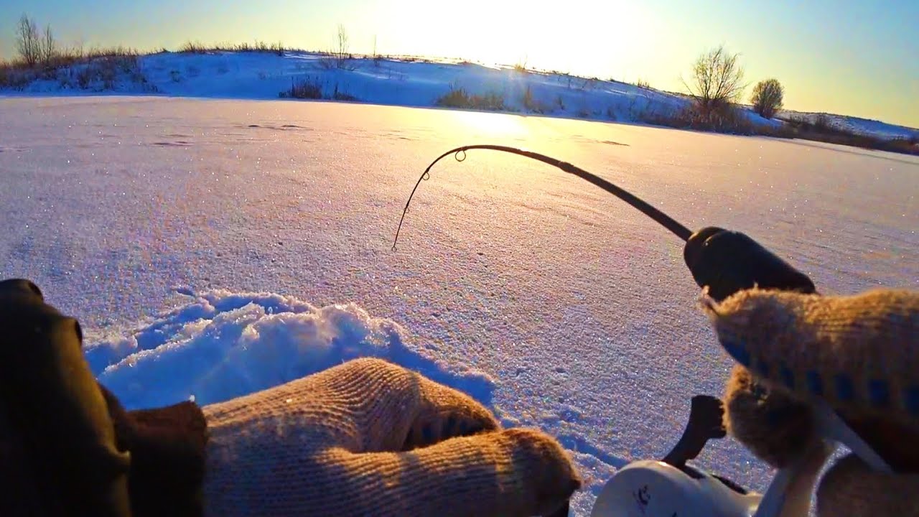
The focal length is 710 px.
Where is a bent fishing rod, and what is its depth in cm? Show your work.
Pixel: (701, 248)
Endpoints: (440, 156), (815, 288)
Size in pixels = √((815 − 440)² + (288 − 156)²) = 398 px
True size ≈ 32.0 cm
Depth = focal length × true size ÷ size in pixels = 710 × 32.0 ÷ 398 = 57.1 cm
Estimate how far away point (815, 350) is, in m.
0.49
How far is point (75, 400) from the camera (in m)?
0.49
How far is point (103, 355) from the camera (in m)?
0.76
